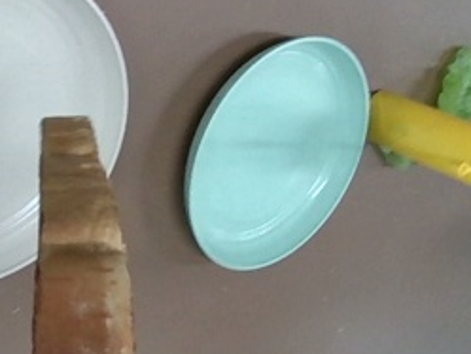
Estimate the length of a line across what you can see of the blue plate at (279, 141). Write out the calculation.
Real size ~ 20.1 cm
Edge pixels: (220, 264), (332, 40)
Size in pixels = sqrt((332 - 220)**2 + (264 - 40)**2) = 250 px
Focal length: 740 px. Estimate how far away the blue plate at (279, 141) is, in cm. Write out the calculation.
Depth = focal length * real size / size in pixels = 740 * 20.1 / 250 = 59.5 cm
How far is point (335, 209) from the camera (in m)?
0.71
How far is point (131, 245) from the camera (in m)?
0.56
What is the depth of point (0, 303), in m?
0.51
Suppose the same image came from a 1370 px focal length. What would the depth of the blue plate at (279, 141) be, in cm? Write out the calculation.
Depth = focal length * real size / size in pixels = 1370 * 20.1 / 250 = 110.1 cm
